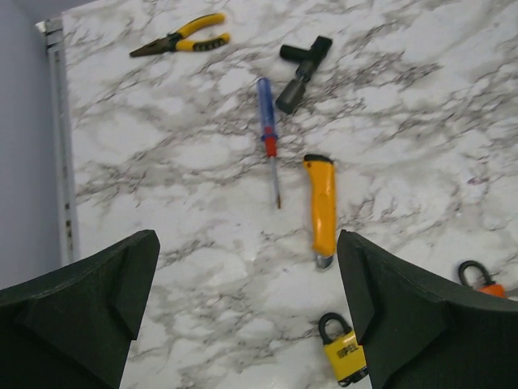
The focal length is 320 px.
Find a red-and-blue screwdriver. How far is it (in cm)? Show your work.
Location: (265, 99)
Edge pixels: (263, 77), (275, 198)
Apparent size = √((275 - 263)² + (198 - 77)²) = 122 px
Actual size ≈ 17.4 cm
Depth = focal length × actual size / apparent size = 320 × 17.4 / 122 = 45.6 cm
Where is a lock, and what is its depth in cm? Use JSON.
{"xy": [346, 356], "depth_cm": 32.8}
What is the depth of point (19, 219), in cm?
41.5
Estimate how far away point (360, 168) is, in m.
0.412
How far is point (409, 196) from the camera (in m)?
0.394
